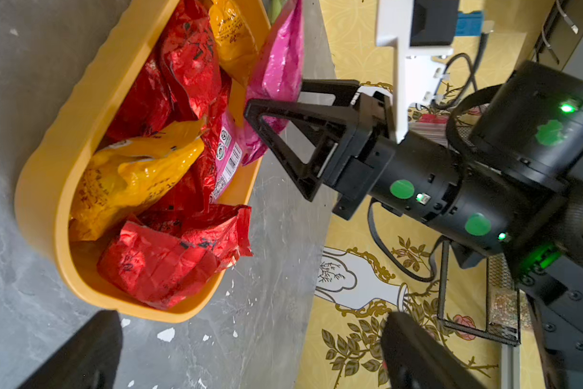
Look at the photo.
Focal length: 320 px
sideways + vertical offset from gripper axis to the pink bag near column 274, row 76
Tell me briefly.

It's 2.1 cm right and 2.7 cm up.

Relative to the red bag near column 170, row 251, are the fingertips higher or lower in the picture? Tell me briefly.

The fingertips are lower in the picture.

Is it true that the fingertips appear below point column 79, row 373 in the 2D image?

No.

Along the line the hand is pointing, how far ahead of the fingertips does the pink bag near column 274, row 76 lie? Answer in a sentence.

The approach-axis offset between the TCP and the pink bag near column 274, row 76 is 16.9 cm.

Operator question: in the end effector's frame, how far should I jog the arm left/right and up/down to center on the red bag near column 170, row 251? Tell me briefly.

Go 4.0 cm left and 3.3 cm down.

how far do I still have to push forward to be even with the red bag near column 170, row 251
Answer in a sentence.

In the gripper's forward direction, the gap from the tips to the red bag near column 170, row 251 measures 6.5 cm.

